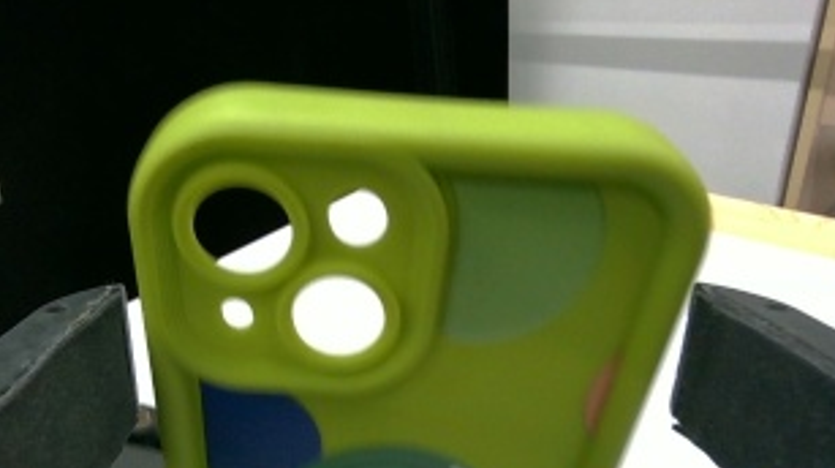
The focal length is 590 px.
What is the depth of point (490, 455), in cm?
7.8
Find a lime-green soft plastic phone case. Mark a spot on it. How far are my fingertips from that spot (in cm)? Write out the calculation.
Where the fingertips would meet: pixel (399, 303), depth ~ 11.2 cm
Lime-green soft plastic phone case: pixel (403, 363), depth ~ 7.0 cm
Ahead = object depth - fingertip depth = 7.0 - 11.2 = -4.2 cm
Right of the fingertips ~ -0.3 cm
Down from the fingertips ~ 0.5 cm
Straight-line distance = sqrt(ahead**2 + right**2 + down**2) = sqrt((-4.2)**2 + (-0.3)**2 + 0.5**2) = 4.2 cm
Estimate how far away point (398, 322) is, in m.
0.078
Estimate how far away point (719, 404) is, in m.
0.098
